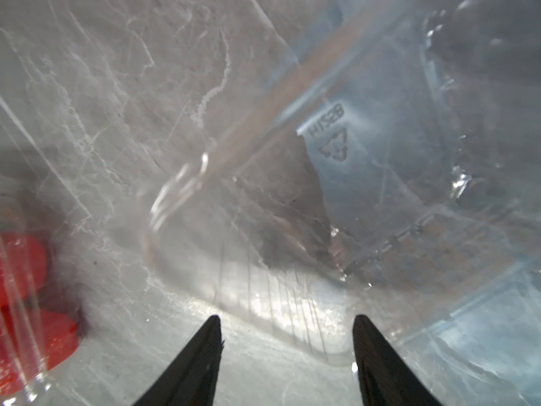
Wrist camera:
Operator: The empty container at <279, 302>: nearer than 2 inches to the end effector's fingertips? (Y/N)
Robot: Y.
